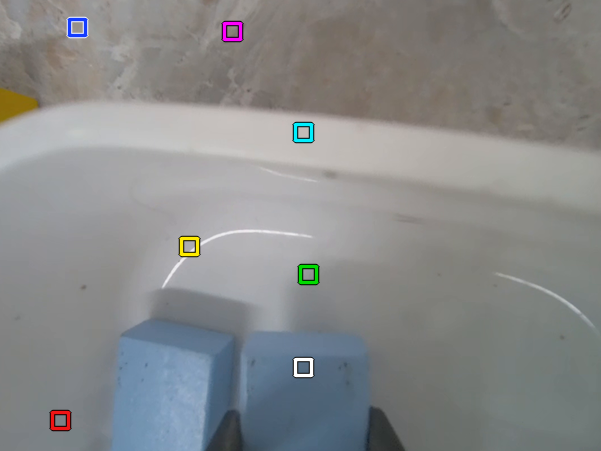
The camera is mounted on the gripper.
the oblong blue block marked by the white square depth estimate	84 millimeters.
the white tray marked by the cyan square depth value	44 millimeters.
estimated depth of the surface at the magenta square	112 millimeters.
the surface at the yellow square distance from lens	114 millimeters.
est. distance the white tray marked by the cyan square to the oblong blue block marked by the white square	56 millimeters.
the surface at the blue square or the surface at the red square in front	The surface at the red square.
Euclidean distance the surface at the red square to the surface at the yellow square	51 millimeters.
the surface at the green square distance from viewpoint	109 millimeters.
